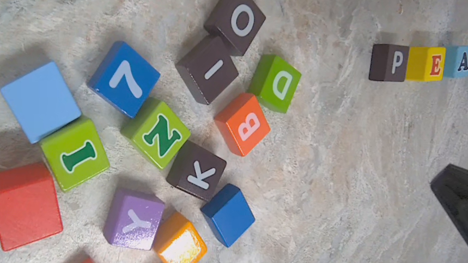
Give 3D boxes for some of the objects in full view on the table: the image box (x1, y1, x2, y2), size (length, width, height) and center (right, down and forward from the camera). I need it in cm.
1. green block: [121, 97, 191, 169]; [3.1, 2.7, 1.9]; [-4.8, -0.1, 21.4] cm

